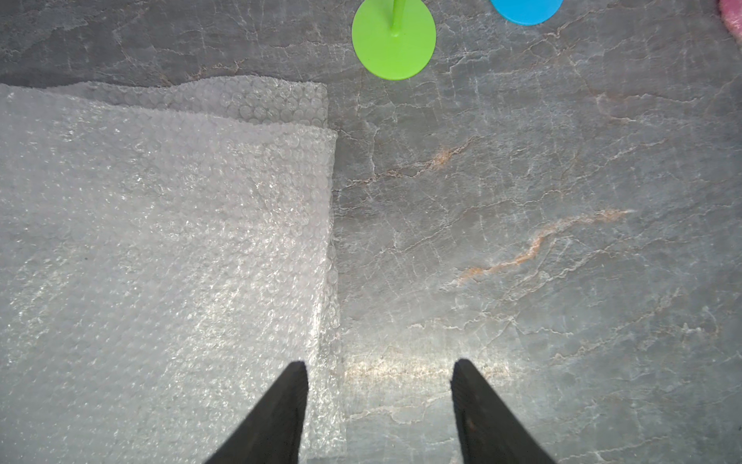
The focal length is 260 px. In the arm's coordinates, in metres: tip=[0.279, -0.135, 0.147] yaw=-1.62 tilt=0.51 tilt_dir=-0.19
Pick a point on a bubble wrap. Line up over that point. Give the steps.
Bubble wrap: at (166, 266)
Going straight down, the gripper lands at: (362, 296)
Offset right in the picture: about -0.160 m
Offset up in the picture: about 0.028 m
Picture right, in the arm's axes = (cos(yaw), sin(yaw)) = (cos(-1.62), sin(-1.62)) = (-0.049, -0.999)
Picture up, in the arm's axes = (-sin(yaw), cos(yaw)) = (0.999, -0.049)
Move = offset right * picture right + offset up * picture up = -0.160 * (-0.049, -0.999) + 0.028 * (0.999, -0.049) = (0.036, 0.158) m
Target = tip + move = (0.279, -0.135) + (0.036, 0.158) = (0.315, 0.023) m
Length of the move = sqrt(0.036^2 + 0.158^2) = 0.162 m
Lined up to begin with (within 0.02 m)? 0.162 >= 0.02, so no
